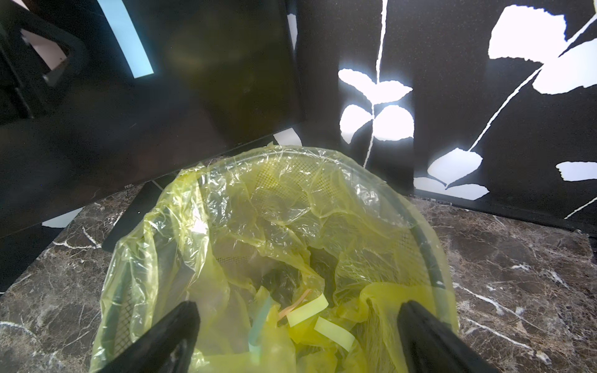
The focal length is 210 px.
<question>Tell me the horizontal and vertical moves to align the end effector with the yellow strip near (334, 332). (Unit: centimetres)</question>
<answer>right 5.5 centimeters, then down 21.7 centimeters</answer>
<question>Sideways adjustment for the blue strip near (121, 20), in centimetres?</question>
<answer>left 16.5 centimeters</answer>
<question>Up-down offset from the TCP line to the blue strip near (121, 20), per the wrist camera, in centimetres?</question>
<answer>up 13.5 centimeters</answer>
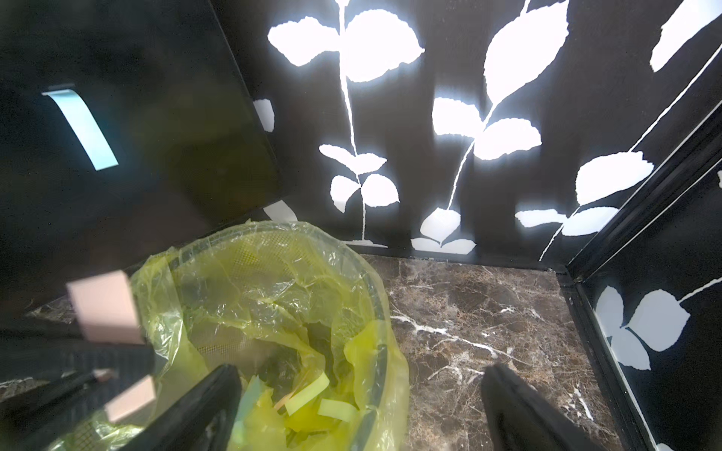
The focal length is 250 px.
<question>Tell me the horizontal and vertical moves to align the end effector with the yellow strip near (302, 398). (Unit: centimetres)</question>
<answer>left 8.1 centimeters, then down 27.2 centimeters</answer>
